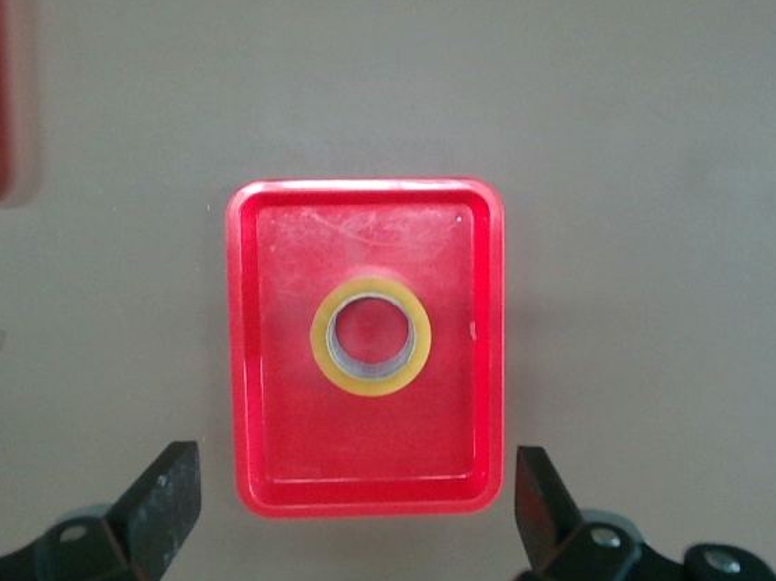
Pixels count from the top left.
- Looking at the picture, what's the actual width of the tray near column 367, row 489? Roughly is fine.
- Approx. 27 cm.
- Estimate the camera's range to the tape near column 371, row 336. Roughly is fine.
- Approx. 55 cm.
